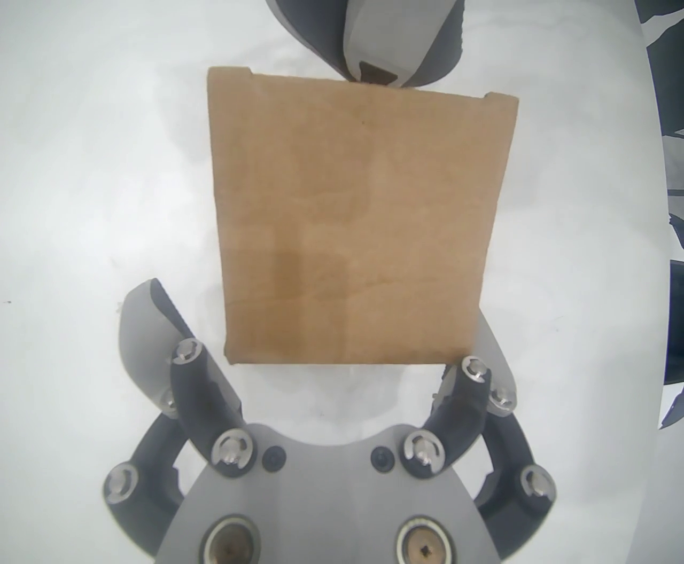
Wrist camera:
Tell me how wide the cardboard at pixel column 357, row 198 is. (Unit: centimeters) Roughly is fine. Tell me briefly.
Looks like 8cm.
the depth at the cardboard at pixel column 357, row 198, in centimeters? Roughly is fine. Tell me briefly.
About 7cm from the camera.
